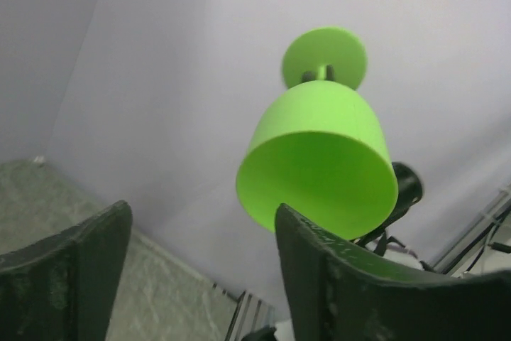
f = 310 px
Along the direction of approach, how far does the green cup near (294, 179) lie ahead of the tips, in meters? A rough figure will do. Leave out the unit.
0.04
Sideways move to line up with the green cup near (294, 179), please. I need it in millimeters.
right by 55
